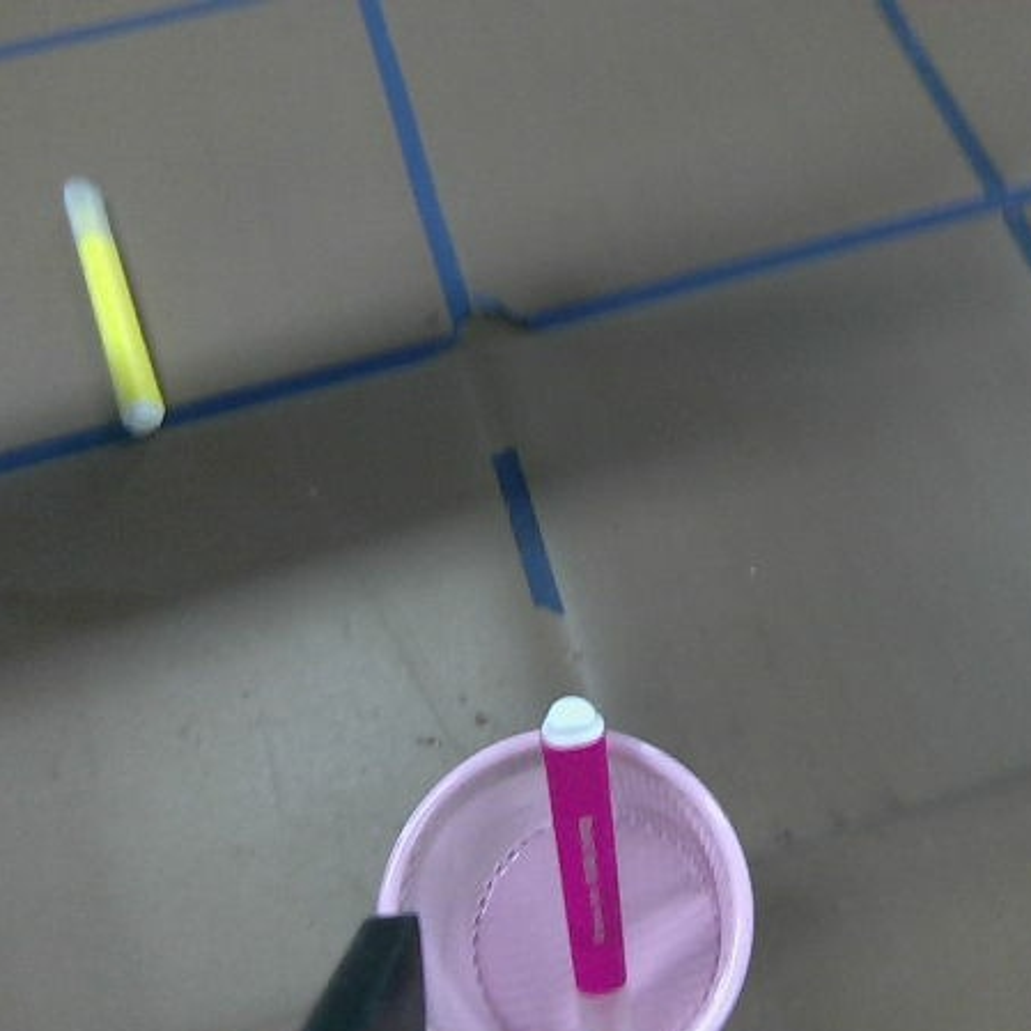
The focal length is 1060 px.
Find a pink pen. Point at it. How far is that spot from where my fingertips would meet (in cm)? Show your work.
Where the fingertips would meet: pixel (744, 942), depth ≈ 16.0 cm
Pink pen: pixel (575, 735), depth ≈ 25.3 cm
Forward = object depth - fingertip depth = 25.3 - 16.0 = 9.3 cm
Right of the fingertips ≈ -3.4 cm
Down from the fingertips ≈ -1.4 cm
Straight-line distance = √(forward² + right² + down²) = √(9.3² + (-3.4)² + (-1.4)²) = 10.0 cm
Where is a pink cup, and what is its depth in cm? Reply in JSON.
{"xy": [471, 862], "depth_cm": 31.2}
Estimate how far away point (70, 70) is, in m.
0.507
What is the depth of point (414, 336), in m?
0.439
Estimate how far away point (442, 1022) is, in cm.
25.5
